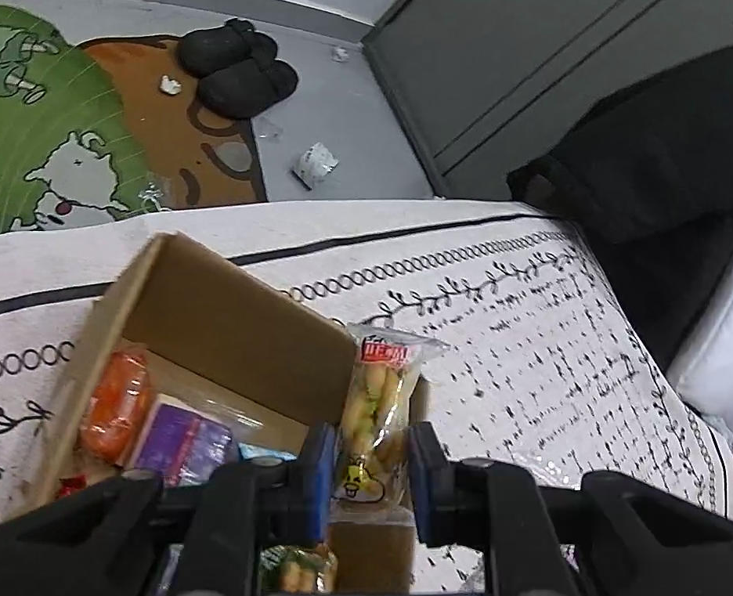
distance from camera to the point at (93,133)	87.6cm
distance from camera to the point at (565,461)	47.1cm
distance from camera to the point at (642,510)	8.4cm
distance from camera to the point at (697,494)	57.0cm
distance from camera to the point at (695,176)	56.1cm
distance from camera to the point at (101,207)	82.8cm
